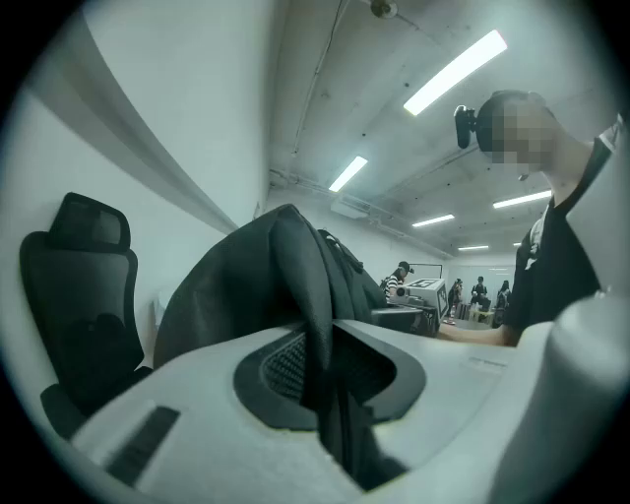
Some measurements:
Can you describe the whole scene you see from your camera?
I see an indoor room with pale walls, with dark fabric or a dark bag right in front of me and a black high-backed chair to the left. A person in a dark top stands on the right with a device strapped to their head and their face pixelated. Several more people and some equipment are visible farther back in the room.
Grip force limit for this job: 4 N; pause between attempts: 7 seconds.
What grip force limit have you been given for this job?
4 N
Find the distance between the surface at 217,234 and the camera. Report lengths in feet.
5.7 feet
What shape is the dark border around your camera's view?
Rounded, like a fisheye lens view
